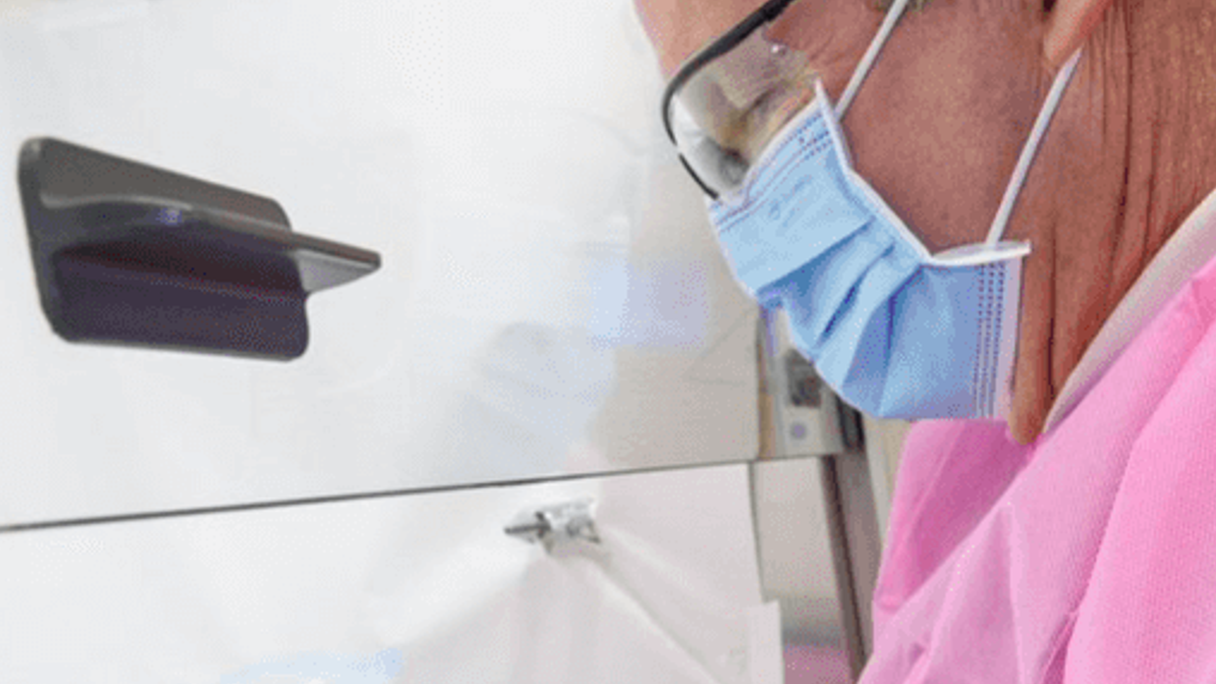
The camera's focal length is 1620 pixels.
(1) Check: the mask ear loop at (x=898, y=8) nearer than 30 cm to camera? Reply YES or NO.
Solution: NO
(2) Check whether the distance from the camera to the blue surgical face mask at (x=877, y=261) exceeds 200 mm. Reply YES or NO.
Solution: YES
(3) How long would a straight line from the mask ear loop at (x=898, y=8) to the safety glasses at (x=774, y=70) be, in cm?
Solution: Roughly 4.2 cm.
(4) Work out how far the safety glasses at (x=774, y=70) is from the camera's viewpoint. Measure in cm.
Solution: Close to 48.8 cm.
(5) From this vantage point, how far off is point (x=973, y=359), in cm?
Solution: Its depth is about 48.2 cm.
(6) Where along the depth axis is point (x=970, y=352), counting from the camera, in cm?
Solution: I'd say 48.1 cm.
